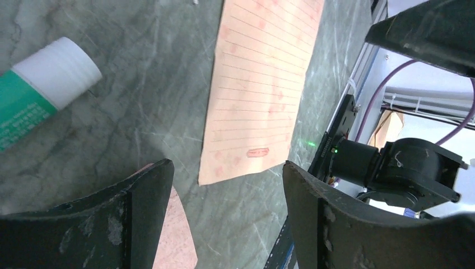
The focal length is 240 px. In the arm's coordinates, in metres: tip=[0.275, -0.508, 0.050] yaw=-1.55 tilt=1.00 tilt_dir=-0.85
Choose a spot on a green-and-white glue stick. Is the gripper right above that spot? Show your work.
Green-and-white glue stick: at (39, 89)
Where the gripper would land: (191, 150)
Offset right in the image ~ -0.081 m
Offset up in the image ~ 0.053 m
Image right, in the arm's axes = (cos(yaw), sin(yaw)) = (cos(-1.55), sin(-1.55)) = (0.021, -1.000)
Image up, in the arm's axes = (-sin(yaw), cos(yaw)) = (1.000, 0.021)
Move = offset right * image right + offset up * image up = -0.081 * (0.021, -1.000) + 0.053 * (1.000, 0.021) = (0.051, 0.082) m
Target = tip + move = (0.275, -0.508) + (0.051, 0.082) = (0.326, -0.426) m
Distance to move = sqrt(0.051**2 + 0.082**2) = 0.097 m
Lined up (within 0.02 m)? 0.097 >= 0.02, so no
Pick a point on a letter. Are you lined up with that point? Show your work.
Letter: at (264, 84)
Where the gripper would land: (191, 150)
Offset right in the image ~ 0.080 m
Offset up in the image ~ 0.040 m
Image right, in the arm's axes = (cos(yaw), sin(yaw)) = (cos(-1.55), sin(-1.55)) = (0.021, -1.000)
Image up, in the arm's axes = (-sin(yaw), cos(yaw)) = (1.000, 0.021)
Move = offset right * image right + offset up * image up = 0.080 * (0.021, -1.000) + 0.040 * (1.000, 0.021) = (0.042, -0.079) m
Target = tip + move = (0.275, -0.508) + (0.042, -0.079) = (0.317, -0.587) m
Distance to move = sqrt(0.042**2 + (-0.079)**2) = 0.089 m
Lined up (within 0.02 m)? 0.089 >= 0.02, so no
